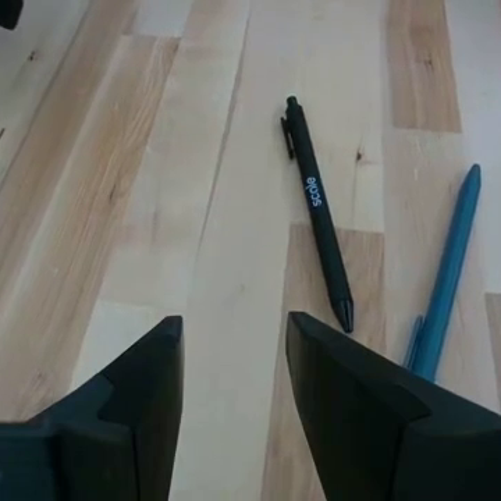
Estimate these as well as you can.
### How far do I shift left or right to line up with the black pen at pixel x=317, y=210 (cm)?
5.3 centimetres right

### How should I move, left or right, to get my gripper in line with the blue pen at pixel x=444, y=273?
right

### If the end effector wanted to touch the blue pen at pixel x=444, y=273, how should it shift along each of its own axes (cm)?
10.7 centimetres right; 2.4 centimetres down; 9.6 centimetres forward

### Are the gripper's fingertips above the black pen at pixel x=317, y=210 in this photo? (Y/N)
N

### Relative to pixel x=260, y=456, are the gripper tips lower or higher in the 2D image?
higher

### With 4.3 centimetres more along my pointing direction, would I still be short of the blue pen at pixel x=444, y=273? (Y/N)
Y

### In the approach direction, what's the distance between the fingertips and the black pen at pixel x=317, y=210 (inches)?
4.9 inches

